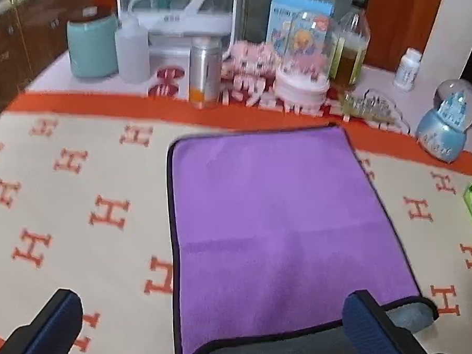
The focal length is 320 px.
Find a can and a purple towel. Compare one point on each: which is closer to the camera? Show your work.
Can: at (206, 50), depth ≈ 46.2 cm
Purple towel: at (281, 224), depth ≈ 37.8 cm
Compare the depths: 37.8 < 46.2
Answer: purple towel
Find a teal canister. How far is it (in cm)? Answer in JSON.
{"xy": [90, 29], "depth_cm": 50.7}
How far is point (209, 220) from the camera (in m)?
0.38
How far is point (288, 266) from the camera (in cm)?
34.3
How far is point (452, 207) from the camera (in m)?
0.42
